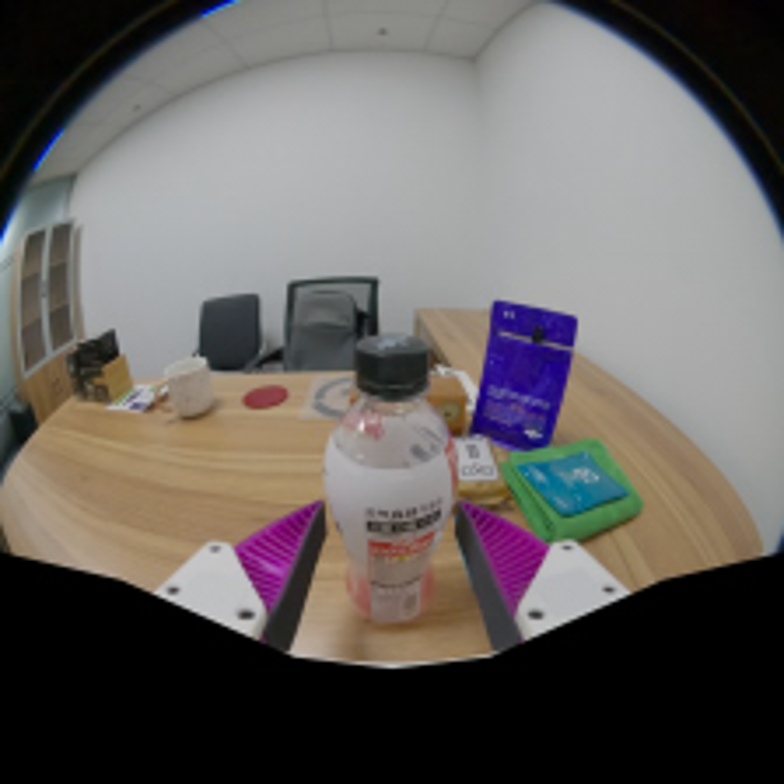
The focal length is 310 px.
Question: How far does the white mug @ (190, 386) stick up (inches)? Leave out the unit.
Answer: 3.5

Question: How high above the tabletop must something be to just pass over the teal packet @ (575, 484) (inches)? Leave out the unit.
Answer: 1.3

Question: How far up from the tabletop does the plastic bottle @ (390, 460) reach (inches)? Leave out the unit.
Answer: 8.2

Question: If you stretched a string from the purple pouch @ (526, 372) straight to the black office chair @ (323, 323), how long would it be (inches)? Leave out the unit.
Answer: 37.5

